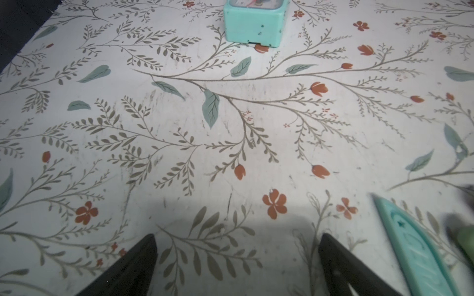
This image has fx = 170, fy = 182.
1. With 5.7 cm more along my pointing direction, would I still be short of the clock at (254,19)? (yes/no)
Yes
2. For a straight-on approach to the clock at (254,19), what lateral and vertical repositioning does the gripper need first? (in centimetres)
right 1.7 / up 11.9
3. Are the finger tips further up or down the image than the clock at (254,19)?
Down
